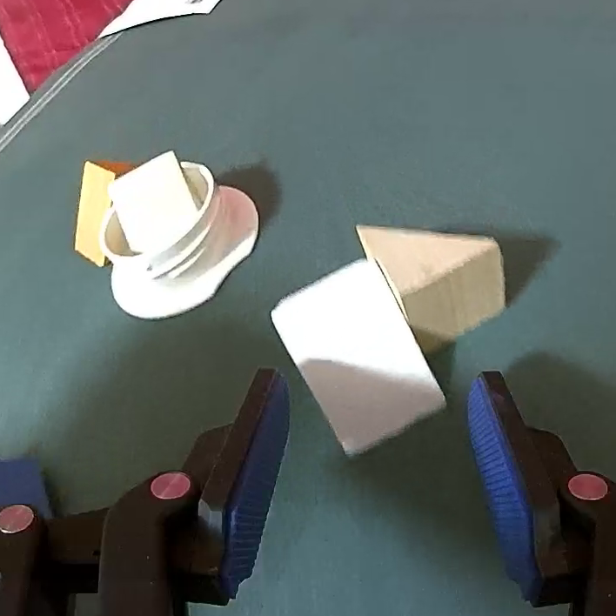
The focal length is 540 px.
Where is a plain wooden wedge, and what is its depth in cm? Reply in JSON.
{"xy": [444, 277], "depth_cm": 12.9}
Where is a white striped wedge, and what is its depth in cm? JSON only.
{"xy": [361, 360], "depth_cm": 13.1}
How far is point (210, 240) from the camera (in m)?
0.180
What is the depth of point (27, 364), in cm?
18.2
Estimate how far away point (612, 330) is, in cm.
13.7
